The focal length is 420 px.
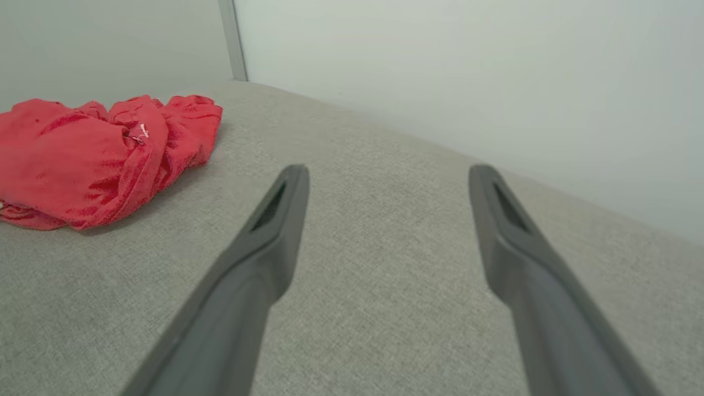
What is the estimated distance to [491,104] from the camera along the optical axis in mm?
536

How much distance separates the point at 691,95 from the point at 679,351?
11.39 inches

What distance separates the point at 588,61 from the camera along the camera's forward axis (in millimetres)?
430

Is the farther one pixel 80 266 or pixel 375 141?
pixel 375 141

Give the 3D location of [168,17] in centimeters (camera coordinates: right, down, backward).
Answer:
(-33.0, -32.5, -72.8)

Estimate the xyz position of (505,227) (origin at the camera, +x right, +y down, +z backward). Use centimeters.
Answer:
(3.1, 0.6, -8.3)

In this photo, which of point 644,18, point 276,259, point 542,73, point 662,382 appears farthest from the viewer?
point 542,73

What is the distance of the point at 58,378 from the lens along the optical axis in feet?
0.790

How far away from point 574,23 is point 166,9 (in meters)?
0.666

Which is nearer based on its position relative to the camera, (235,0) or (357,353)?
(357,353)

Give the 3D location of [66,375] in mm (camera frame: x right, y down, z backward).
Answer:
(-155, 96, -241)

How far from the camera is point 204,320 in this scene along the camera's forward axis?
0.071 meters

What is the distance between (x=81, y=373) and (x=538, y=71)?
50.7 centimetres

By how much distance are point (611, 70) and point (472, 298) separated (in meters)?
0.329

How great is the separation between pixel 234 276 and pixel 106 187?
30.5 centimetres

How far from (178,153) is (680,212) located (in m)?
0.528

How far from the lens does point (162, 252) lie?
308mm

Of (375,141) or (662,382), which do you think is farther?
(375,141)

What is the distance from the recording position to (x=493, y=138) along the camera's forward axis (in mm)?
558

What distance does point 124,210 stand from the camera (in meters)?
0.325

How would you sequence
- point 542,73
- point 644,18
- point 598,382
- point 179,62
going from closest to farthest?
point 598,382
point 644,18
point 542,73
point 179,62

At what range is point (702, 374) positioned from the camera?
0.220 m

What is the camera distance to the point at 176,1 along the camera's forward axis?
0.725 m
